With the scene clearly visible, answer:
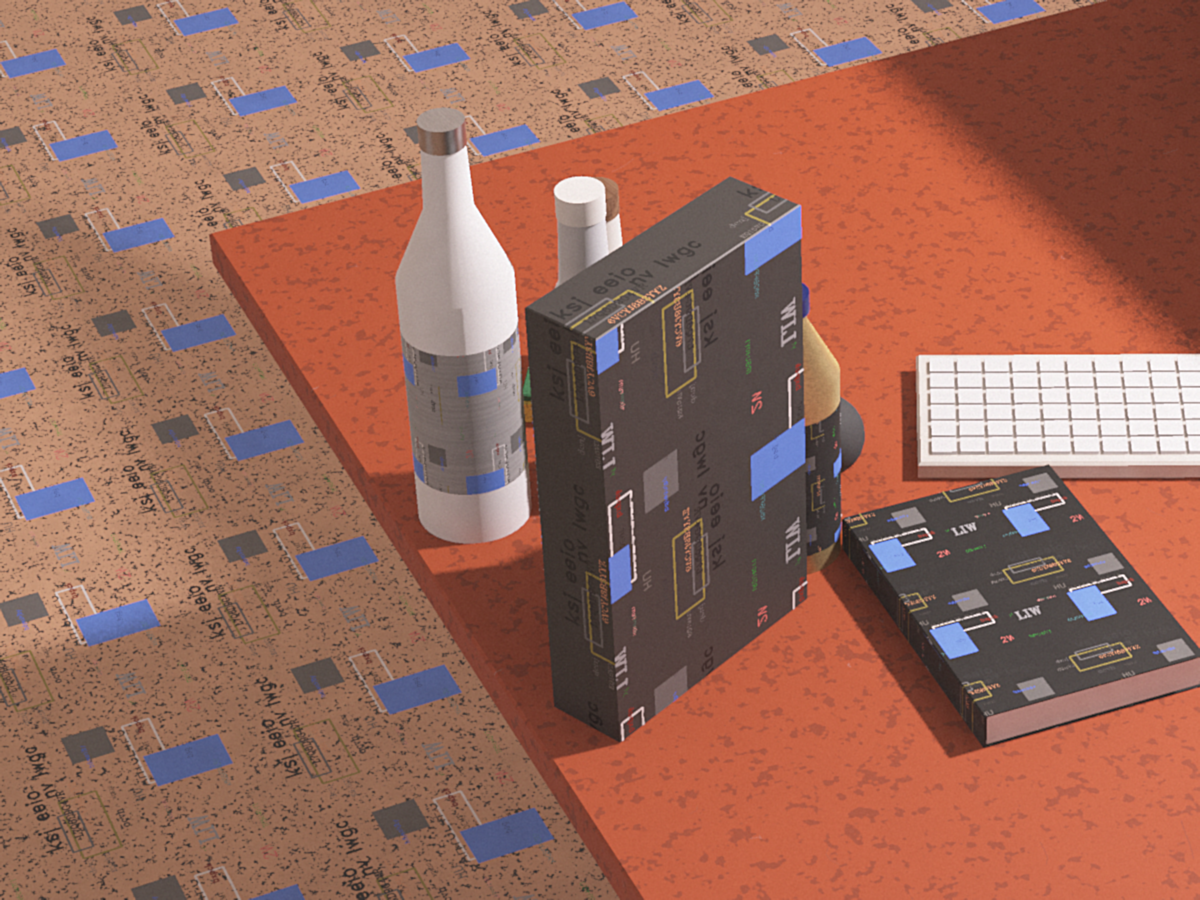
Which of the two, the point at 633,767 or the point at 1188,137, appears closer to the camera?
the point at 633,767

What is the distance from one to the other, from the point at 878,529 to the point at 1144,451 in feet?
0.664

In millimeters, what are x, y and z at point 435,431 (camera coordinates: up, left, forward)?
(12, 107, 2191)

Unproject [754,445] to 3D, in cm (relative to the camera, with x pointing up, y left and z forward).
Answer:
(0.3, -9.4, 205.8)

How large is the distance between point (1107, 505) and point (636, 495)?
40.7 cm

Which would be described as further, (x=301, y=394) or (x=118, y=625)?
(x=118, y=625)

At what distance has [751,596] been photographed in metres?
2.120

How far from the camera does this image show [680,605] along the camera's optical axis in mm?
2061

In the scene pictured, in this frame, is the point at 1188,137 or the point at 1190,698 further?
the point at 1188,137

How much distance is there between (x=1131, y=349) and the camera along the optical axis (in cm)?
238.5

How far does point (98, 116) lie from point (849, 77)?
1.698 metres

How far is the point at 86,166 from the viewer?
410.0cm

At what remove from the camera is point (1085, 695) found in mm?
2055

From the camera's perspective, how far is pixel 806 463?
2.142 m

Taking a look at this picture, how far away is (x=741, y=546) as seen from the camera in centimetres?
208.9

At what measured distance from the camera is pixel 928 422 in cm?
230.1

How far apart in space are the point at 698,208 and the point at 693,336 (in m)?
0.085
